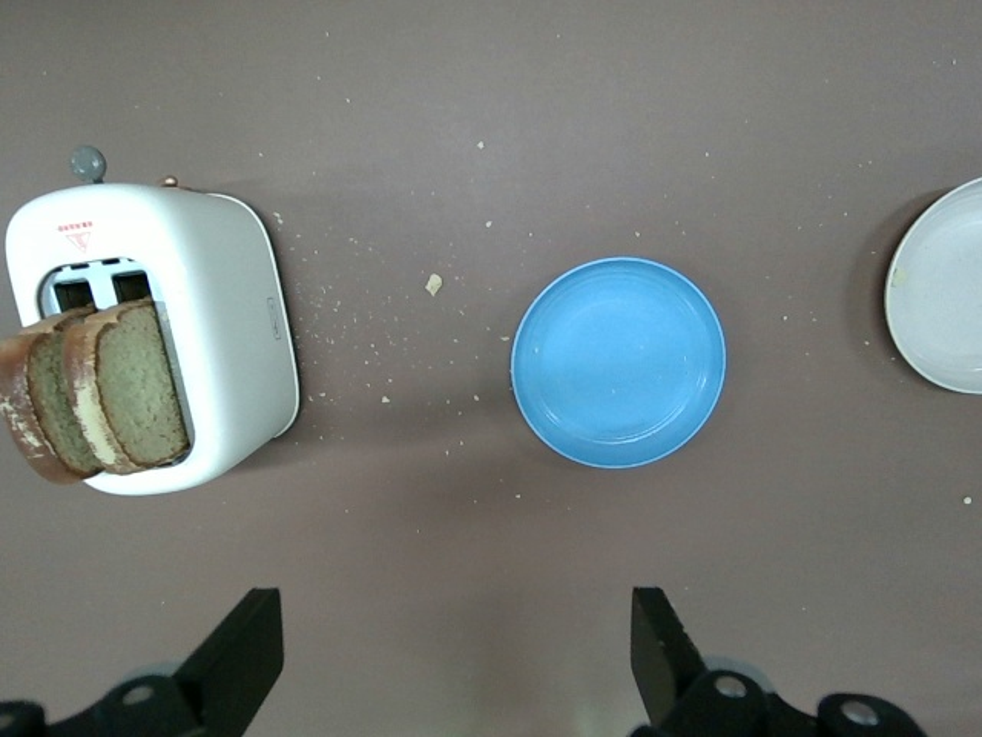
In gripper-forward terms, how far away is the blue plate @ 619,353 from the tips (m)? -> Still 0.407 m.
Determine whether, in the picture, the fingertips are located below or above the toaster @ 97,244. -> The fingertips appear below the toaster @ 97,244 in the picture.
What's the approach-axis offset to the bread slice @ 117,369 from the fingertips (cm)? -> Around 20.9 cm to go.
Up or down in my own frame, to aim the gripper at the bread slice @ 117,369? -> Shift up.
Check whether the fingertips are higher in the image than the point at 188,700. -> Yes.
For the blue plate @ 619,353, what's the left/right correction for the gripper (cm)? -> About 12.7 cm right, I think.
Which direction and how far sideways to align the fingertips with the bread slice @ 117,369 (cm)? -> Just about 22.6 cm left.
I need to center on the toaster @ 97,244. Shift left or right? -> Left, I think.
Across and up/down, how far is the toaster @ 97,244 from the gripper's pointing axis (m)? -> Move the gripper 0.259 m left and 0.129 m up.
